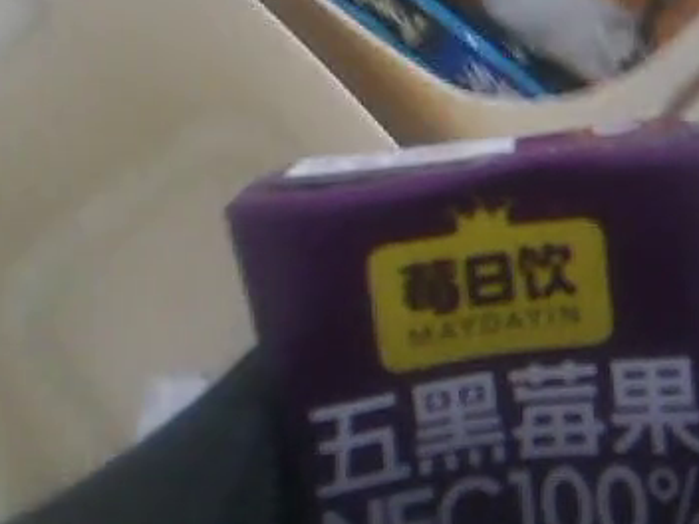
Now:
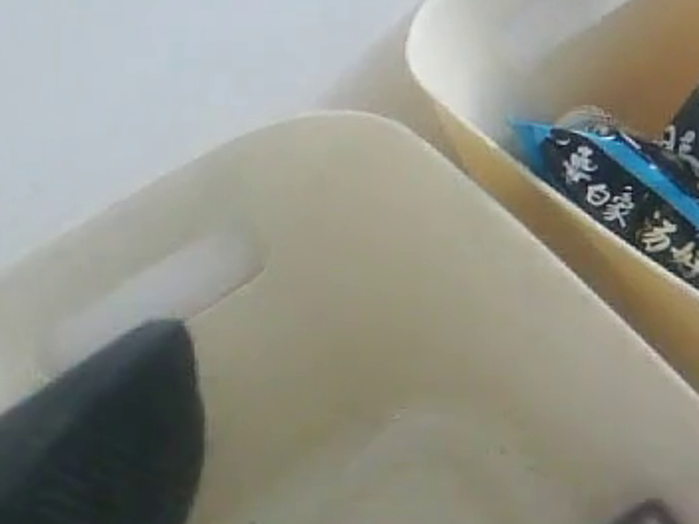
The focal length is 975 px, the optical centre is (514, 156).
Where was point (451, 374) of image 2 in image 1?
[223, 97]
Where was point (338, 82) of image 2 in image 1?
out of view
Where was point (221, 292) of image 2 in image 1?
[13, 41]
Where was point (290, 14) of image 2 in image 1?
out of view
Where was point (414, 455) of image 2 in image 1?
[202, 160]
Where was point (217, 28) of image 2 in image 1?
out of view
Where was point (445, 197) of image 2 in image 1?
out of view
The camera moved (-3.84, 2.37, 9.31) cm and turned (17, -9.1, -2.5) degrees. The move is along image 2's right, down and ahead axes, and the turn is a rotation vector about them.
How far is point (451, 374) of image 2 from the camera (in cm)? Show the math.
Match in image 1: (223, 97)
Lens distortion: small
With the camera's turn undone = (223, 97) rotated by (-17, 9.1, 2.5) degrees = (378, 379)
Disparity in x = 378 − 451 = -73 px
Pixels from centre = 378 − 514 = -136 px
Depth = (focal length × move right − pixels from centre × move ahead) / disparity = (975 × (-3.84) − (-136) × 9.31) / (-73) = (-3744 − (-1266.16)) / (-73) = -2477.84 / (-73) = 33.9 cm
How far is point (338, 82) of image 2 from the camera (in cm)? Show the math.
Match in image 1: out of view, so can't triangulate
Estimated depth ≈ 32.2 cm
